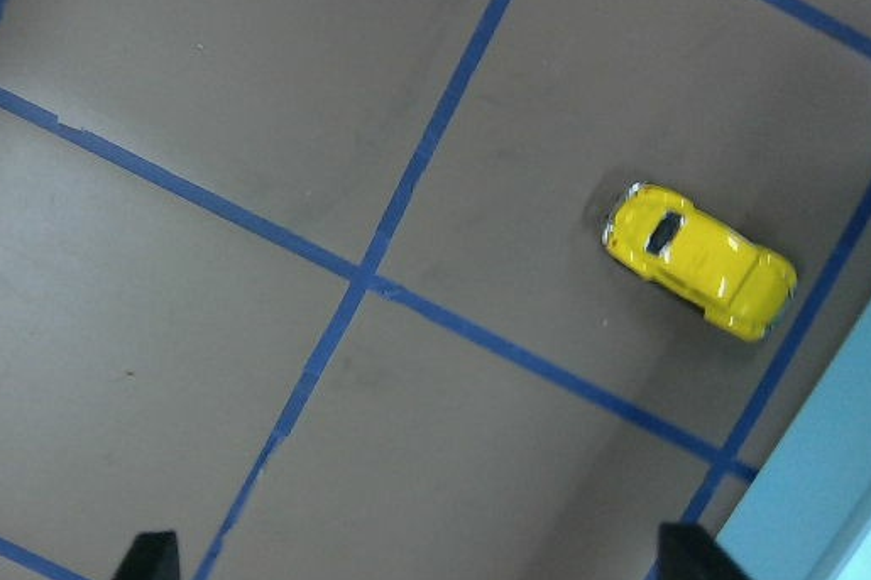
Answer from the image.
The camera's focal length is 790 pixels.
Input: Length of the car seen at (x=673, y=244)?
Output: 10.5 cm
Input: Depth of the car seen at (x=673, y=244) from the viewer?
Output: 41.4 cm
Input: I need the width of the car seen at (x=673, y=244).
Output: 4.5 cm
